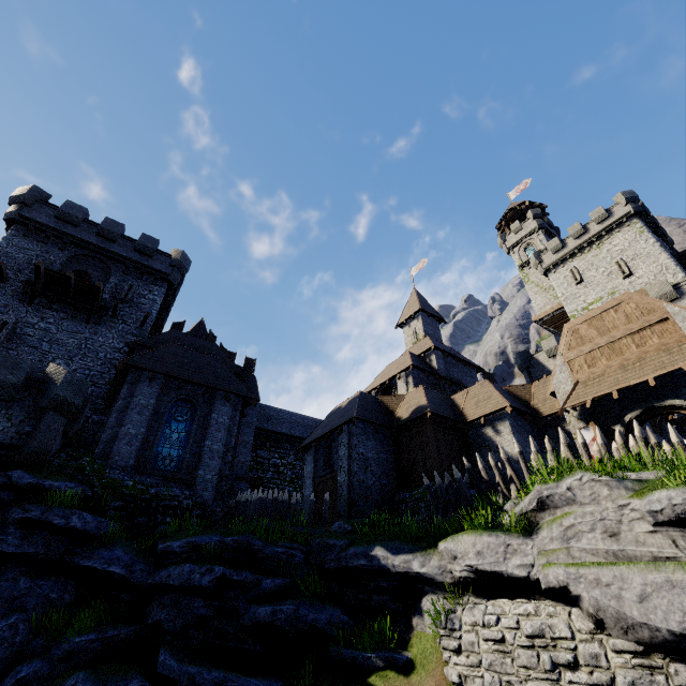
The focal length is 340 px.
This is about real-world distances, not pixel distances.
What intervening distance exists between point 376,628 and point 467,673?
2767 mm

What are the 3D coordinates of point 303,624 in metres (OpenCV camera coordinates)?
(-1.19, 8.58, 10.46)

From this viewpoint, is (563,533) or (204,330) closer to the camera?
(563,533)

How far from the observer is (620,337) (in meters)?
15.7

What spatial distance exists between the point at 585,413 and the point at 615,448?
5.38m

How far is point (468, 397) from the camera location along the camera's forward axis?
74.8 ft

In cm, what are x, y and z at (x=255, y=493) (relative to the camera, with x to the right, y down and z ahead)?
(-421, 727, 1655)

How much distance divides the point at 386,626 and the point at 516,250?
52.7m

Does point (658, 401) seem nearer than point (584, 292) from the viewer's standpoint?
Yes

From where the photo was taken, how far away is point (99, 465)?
14562 mm

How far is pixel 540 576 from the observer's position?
7.92 metres

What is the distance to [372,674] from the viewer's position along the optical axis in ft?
31.0

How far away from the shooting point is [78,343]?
21.8 metres

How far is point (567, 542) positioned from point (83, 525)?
1542 centimetres

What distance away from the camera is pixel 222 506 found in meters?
16.7

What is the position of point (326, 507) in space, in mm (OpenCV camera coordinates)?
(-781, 7735, 16125)

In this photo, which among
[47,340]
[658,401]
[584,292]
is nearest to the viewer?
[658,401]

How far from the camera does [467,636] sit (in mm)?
8477

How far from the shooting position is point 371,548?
11.2 metres

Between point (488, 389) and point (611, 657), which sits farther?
point (488, 389)

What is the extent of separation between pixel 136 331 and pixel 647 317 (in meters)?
29.5

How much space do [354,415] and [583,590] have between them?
44.7 feet

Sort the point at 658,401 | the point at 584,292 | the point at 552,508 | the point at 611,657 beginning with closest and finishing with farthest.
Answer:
the point at 611,657
the point at 552,508
the point at 658,401
the point at 584,292
